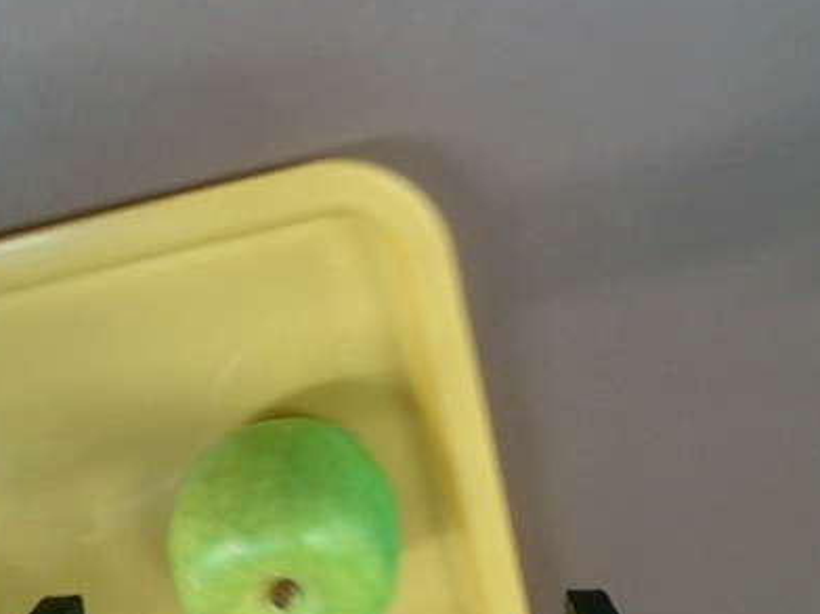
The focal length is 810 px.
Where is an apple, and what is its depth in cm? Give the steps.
Location: (284, 518)
Edge pixels: (169, 549), (397, 526)
Apparent span = sqrt((397 - 169)^2 + (549 - 526)^2) = 229 px
Physical span: about 7.5 cm
Depth = focal length * physical span / apparent span = 810 * 7.5 / 229 = 26.5 cm
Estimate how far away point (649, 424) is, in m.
0.322
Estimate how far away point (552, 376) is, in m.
0.314
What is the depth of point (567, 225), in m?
0.291
